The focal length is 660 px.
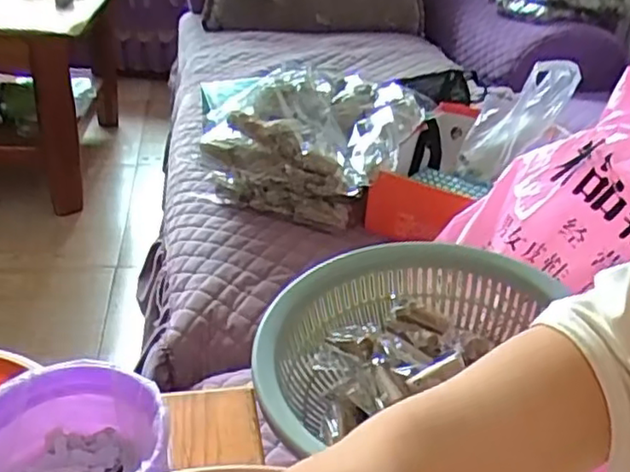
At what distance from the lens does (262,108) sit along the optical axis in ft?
2.958

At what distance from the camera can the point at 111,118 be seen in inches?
82.95

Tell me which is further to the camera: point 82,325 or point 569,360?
point 82,325

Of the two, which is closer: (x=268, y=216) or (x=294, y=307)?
(x=294, y=307)

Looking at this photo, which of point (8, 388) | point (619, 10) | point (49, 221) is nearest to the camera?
point (8, 388)

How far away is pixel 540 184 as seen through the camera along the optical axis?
2.266 ft

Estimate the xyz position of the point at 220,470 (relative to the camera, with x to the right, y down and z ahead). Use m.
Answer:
(-0.046, 0.114, 0.320)

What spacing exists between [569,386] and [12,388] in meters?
0.309

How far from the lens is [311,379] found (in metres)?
0.605

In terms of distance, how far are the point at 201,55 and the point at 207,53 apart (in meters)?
0.017

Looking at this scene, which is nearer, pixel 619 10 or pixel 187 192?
pixel 187 192

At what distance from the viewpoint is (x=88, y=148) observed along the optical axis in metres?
1.994

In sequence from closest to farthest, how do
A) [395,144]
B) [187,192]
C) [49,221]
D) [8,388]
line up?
[8,388] < [395,144] < [187,192] < [49,221]

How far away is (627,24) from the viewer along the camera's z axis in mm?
1479

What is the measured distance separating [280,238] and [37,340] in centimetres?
81.0

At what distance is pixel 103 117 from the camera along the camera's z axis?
2077 mm

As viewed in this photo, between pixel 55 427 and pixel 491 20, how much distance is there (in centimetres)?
141.7

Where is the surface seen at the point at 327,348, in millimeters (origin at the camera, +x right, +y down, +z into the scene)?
(12, 105, 615)

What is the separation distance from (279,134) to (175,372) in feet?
1.060

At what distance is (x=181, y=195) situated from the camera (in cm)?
101.5

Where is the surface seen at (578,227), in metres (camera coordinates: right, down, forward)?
(0.264, -0.009, 0.660)

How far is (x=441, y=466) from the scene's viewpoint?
22.3 cm

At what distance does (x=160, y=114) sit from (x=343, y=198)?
165.1 centimetres
